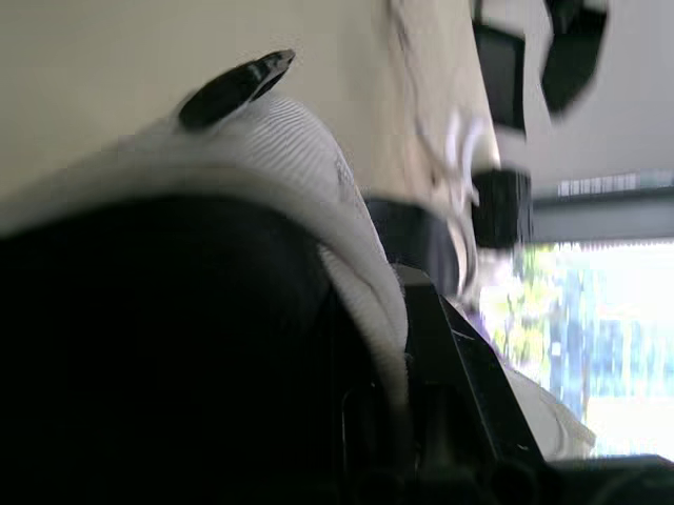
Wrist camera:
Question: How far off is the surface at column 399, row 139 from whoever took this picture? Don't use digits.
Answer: Twenty-nine centimetres.

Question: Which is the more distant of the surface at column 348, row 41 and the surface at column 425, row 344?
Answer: The surface at column 348, row 41.

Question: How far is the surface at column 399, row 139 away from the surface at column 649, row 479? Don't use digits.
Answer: Twenty-seven centimetres.

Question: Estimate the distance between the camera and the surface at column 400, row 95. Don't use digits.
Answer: Thirty centimetres.

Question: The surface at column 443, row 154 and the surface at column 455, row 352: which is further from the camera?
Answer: The surface at column 443, row 154.

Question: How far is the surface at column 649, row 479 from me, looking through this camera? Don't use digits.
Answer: Five centimetres.

